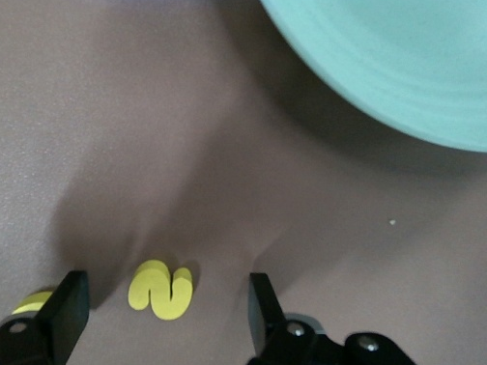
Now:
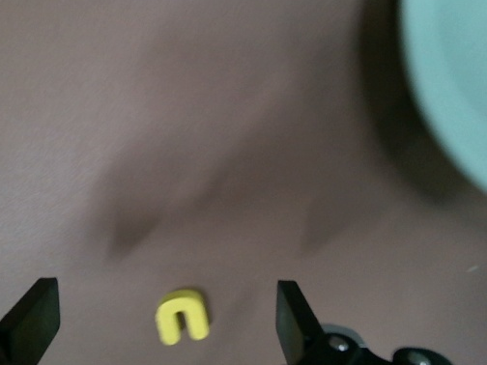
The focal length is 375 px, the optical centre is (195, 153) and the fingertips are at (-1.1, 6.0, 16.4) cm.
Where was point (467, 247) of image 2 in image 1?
[381, 199]
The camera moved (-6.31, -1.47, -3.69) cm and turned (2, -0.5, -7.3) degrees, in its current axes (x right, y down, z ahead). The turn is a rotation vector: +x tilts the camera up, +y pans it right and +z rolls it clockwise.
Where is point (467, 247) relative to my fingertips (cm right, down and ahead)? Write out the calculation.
Same point in image 1: (381, 199)
Lens distortion: small
With the camera's turn undone = (381, 199) rotated by (-2, 0.5, 7.3) degrees = (378, 236)
Parallax in x = 378 - 467 = -89 px
Pixels from centre = 378 - 195 = 183 px
Depth = (focal length * move right - pixels from centre * move ahead) / parallax = (375 * (-6.31) - 183 * (-3.69)) / (-89) = (-2366.25 - (-675.27)) / (-89) = -1690.98 / (-89) = 19.0 cm
Right of the camera: about 13.9 cm
Down from the camera: about 4.9 cm
From the fingertips = (right, down, depth) - fingertips = (13.9, 4.9, 19.0) - (-1.1, 6.0, 16.4) = (15.0, -1.1, 2.6) cm
If I closed now, would that point be between the fingertips? no
